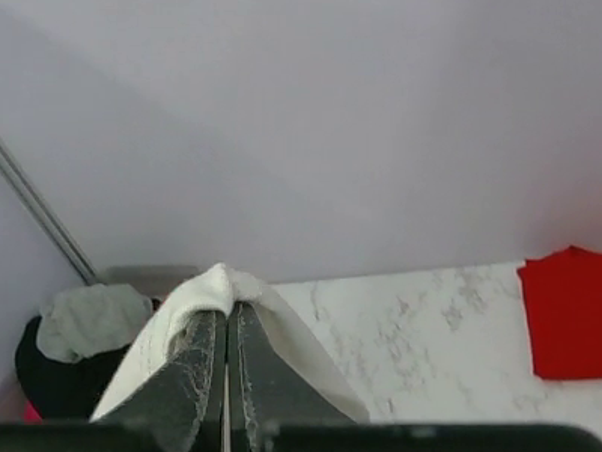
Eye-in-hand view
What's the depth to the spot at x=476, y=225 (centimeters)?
92.2 cm
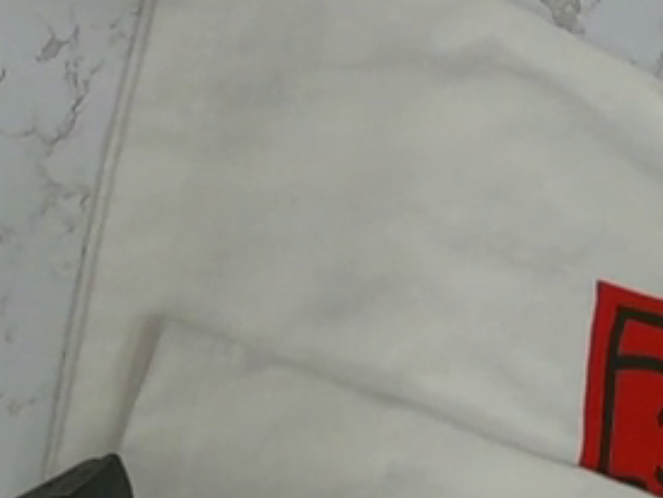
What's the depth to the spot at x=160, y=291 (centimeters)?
35.1 cm
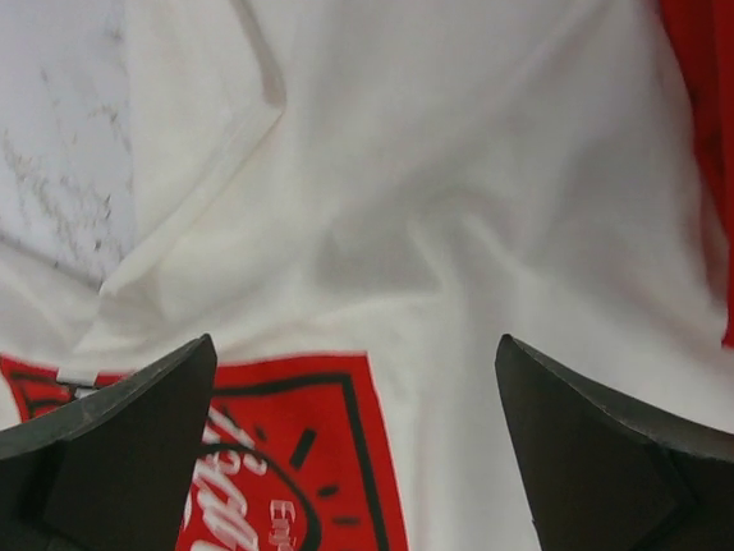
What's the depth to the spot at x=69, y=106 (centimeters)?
23.4 cm
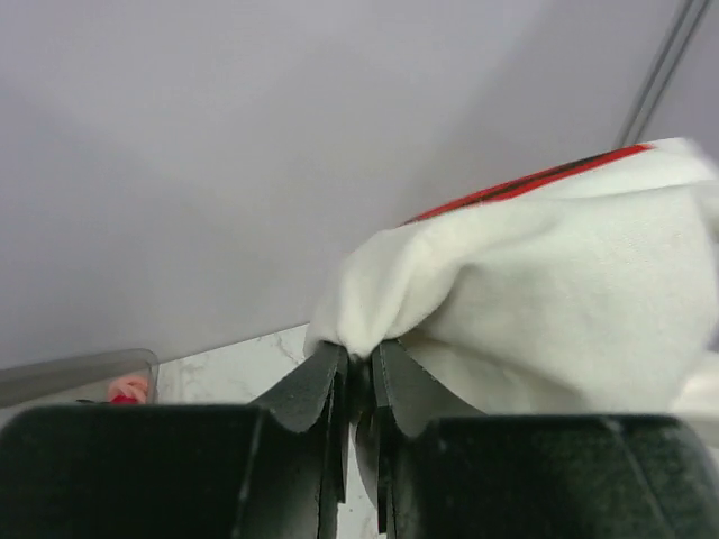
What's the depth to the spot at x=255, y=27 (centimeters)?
47.1 cm
